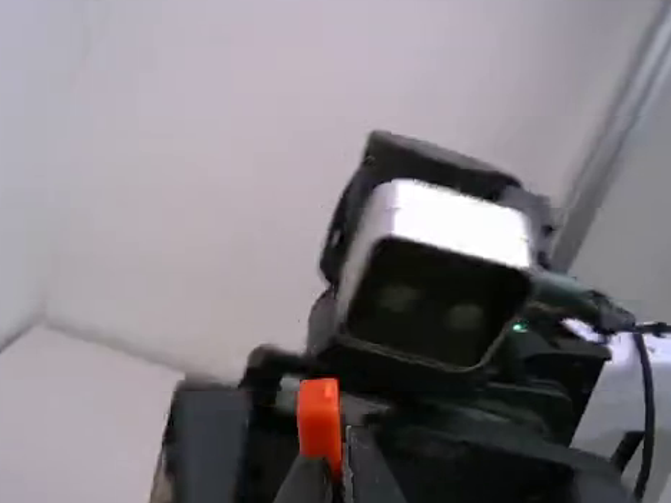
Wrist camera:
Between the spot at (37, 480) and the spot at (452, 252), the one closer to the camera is the spot at (452, 252).
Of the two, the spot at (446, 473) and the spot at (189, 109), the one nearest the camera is the spot at (446, 473).
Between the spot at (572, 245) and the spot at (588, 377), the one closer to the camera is the spot at (588, 377).
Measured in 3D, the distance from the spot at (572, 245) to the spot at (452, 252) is 82.5 centimetres.
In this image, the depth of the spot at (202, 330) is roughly 96.9 centimetres.
